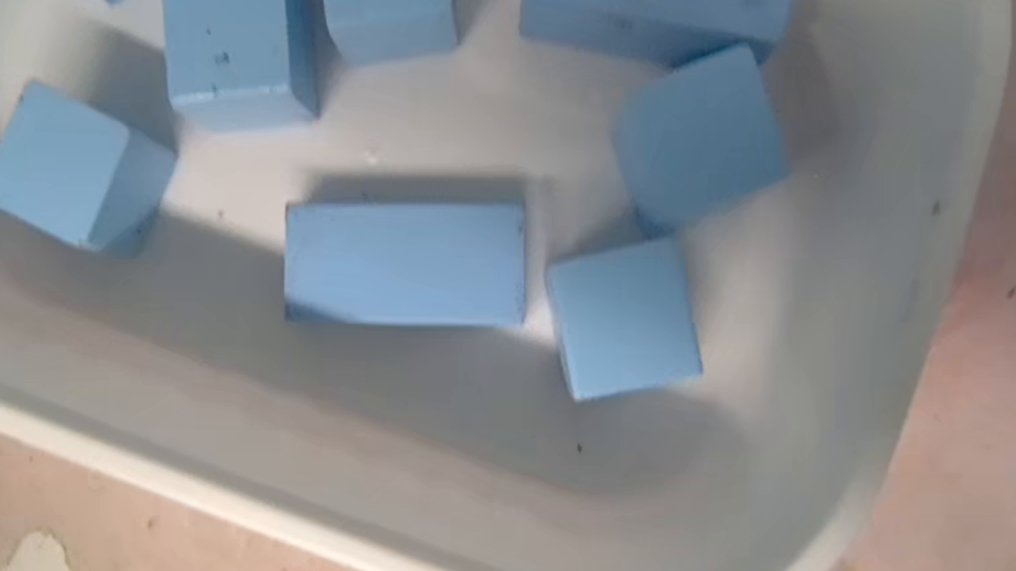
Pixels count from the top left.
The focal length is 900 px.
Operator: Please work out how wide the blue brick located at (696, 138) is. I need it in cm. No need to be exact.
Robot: 3
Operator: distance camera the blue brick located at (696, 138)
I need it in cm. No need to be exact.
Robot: 20
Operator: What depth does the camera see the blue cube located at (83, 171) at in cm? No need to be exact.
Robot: 22
